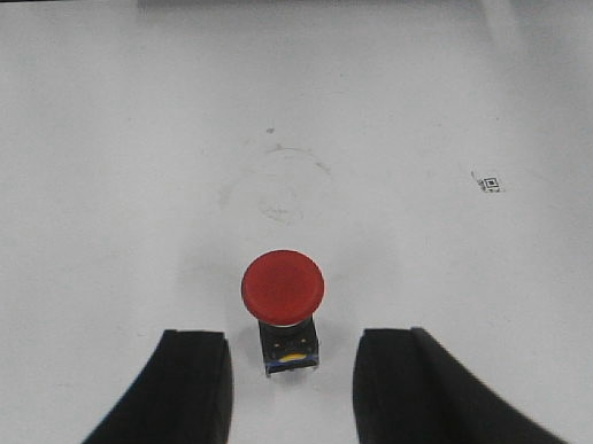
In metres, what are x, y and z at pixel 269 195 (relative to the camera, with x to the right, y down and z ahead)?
(-0.019, -0.018, 0.387)

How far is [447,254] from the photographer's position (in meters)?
0.364

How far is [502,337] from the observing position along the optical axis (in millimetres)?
333

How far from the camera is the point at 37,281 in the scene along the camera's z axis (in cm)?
34.9

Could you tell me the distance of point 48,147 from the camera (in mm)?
409

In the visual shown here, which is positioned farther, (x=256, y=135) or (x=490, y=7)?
(x=490, y=7)

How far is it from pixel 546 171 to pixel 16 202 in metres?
0.363

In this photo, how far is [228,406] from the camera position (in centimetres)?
10.4

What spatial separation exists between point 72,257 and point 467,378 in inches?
12.46

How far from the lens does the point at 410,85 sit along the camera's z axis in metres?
0.447

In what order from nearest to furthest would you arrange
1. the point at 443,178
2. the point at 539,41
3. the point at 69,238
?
the point at 69,238 < the point at 443,178 < the point at 539,41

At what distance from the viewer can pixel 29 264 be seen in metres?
0.356

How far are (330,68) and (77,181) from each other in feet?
0.698

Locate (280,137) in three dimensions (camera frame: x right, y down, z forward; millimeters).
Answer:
(-12, -62, 416)

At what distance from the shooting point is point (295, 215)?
0.379 metres

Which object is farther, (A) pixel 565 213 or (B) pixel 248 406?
(A) pixel 565 213

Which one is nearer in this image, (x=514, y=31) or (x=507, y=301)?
(x=507, y=301)

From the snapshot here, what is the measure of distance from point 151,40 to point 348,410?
340 mm

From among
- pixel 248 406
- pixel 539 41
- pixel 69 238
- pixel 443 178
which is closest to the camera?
pixel 248 406

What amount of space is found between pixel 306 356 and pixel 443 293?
0.106 m

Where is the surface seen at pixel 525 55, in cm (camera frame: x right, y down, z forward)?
(18.7, -13.6, 46.9)

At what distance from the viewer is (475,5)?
19.93 inches

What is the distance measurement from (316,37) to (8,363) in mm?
336
